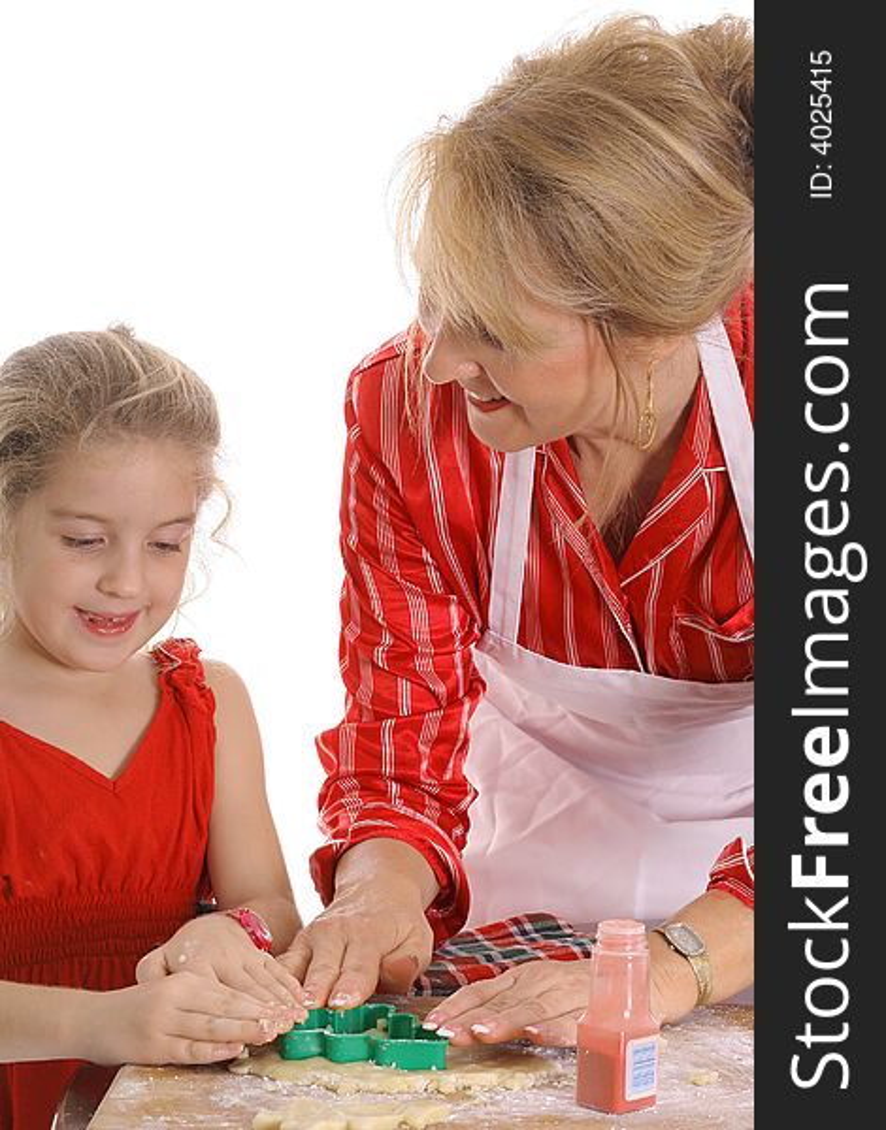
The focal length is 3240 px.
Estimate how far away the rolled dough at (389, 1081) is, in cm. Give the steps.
Opposite edges: (233, 1070), (561, 1070)
True size ≈ 16.8 cm
Size in the image = 561 - 233 = 328 px
Depth = focal length · true size / size in the image = 3240 · 16.8 / 328 = 166.0 cm
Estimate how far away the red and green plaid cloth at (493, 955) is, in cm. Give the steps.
Opposite edges: (416, 982), (594, 936)
True size ≈ 11.0 cm
Size in the image = √((594 - 416)² + (982 - 936)²) = 184 px
Depth = focal length · true size / size in the image = 3240 · 11.0 / 184 = 193.7 cm
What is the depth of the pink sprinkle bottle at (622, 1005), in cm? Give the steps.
Opposite edges: (620, 920), (616, 1114)
True size ≈ 9.7 cm
Size in the image = √((620 - 616)² + (1114 - 920)²) = 194 px
Depth = focal length · true size / size in the image = 3240 · 9.7 / 194 = 162.0 cm
